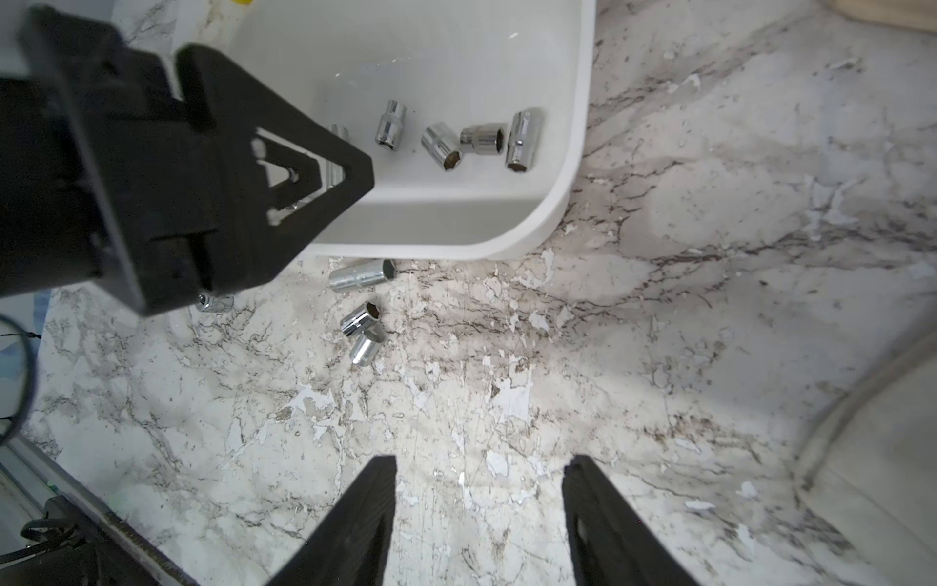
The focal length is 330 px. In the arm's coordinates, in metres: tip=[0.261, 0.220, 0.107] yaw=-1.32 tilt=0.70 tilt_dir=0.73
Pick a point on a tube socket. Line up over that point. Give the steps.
Tube socket: at (363, 273)
Going straight down, the gripper lands at: (536, 410)
Offset right in the picture ~ -0.115 m
Offset up in the picture ~ 0.080 m
Picture right, in the arm's axes = (cos(yaw), sin(yaw)) = (cos(-1.32), sin(-1.32)) = (0.248, -0.969)
Picture up, in the arm's axes = (-sin(yaw), cos(yaw)) = (0.969, 0.248)
Move = offset right * picture right + offset up * picture up = -0.115 * (0.248, -0.969) + 0.080 * (0.969, 0.248) = (0.049, 0.131) m
Target = tip + move = (0.261, 0.220) + (0.049, 0.131) = (0.310, 0.351) m
Length of the move = sqrt(0.049**2 + 0.131**2) = 0.140 m
Lined up before the move (within 0.02 m)? 0.140 >= 0.02, so no
